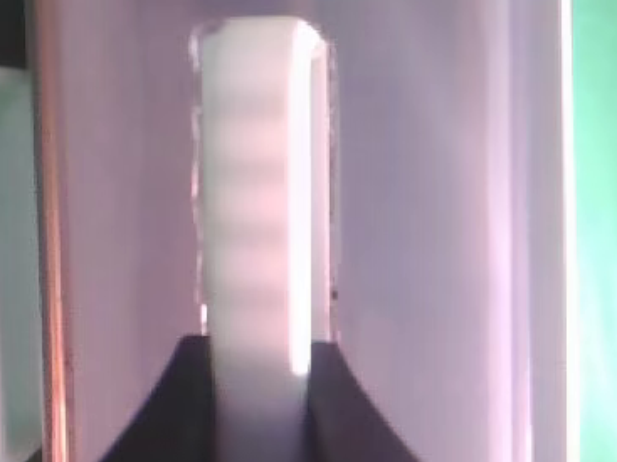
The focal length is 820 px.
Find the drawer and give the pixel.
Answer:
[392,32]

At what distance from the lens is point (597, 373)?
413 mm

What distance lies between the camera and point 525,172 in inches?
7.91

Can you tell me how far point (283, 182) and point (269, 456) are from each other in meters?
0.032

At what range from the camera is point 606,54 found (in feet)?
1.286

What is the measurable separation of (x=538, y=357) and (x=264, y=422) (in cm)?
12.2

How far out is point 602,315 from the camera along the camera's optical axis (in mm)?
409

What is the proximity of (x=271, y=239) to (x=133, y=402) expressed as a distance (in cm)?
15.0

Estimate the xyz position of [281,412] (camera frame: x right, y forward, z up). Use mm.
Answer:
(-3, 99, -21)

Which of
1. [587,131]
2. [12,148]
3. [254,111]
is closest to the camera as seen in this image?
[254,111]

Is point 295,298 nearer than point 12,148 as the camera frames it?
Yes

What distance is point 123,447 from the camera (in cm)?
8.6

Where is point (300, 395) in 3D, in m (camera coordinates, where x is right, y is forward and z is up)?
(-0.001, 0.099, -0.019)

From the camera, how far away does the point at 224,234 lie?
99 millimetres

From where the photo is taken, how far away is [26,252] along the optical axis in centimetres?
21.8

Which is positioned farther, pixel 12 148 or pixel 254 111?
pixel 12 148

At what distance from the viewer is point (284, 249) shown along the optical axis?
9.8cm

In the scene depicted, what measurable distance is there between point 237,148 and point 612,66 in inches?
13.32
